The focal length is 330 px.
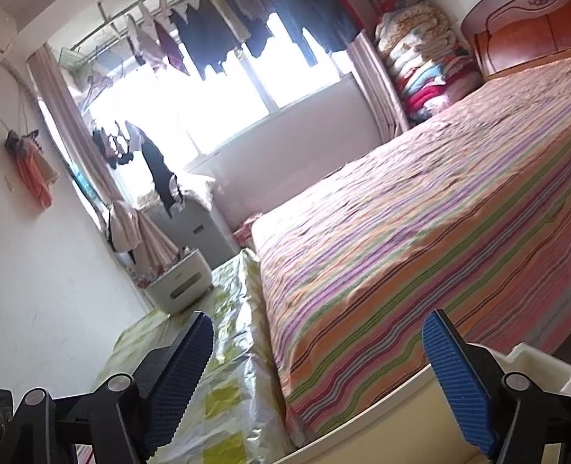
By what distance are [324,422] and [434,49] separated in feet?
8.716

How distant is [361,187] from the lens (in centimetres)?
99.6

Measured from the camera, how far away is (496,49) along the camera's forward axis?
1.666m

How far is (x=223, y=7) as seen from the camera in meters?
2.005

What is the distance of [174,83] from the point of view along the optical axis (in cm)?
266.1

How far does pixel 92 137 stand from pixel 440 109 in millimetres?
2563

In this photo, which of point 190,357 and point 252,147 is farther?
point 252,147

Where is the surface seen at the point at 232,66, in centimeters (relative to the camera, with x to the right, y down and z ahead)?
(-51.8, -151.9, 271.5)

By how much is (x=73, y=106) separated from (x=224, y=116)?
1405 millimetres

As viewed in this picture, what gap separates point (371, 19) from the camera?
101.15 inches

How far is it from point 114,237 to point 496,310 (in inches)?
75.80

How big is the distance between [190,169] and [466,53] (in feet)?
8.424

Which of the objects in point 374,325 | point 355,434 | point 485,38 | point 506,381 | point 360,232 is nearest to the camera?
point 506,381

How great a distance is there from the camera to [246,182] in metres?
2.872

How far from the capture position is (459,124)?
1097 mm

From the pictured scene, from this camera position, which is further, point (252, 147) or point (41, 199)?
point (252, 147)

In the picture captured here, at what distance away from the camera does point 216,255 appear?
2388mm

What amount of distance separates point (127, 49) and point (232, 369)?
8.949ft

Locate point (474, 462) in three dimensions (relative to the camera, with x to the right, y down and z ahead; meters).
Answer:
(0.182, 0.234, 0.223)

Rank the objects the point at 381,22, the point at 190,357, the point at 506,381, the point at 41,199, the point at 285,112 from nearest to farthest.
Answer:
the point at 506,381
the point at 190,357
the point at 41,199
the point at 381,22
the point at 285,112

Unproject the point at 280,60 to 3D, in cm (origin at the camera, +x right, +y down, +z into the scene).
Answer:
(-7.6, -161.4, 277.4)

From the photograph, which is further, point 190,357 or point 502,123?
point 502,123

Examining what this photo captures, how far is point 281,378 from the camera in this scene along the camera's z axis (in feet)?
1.361
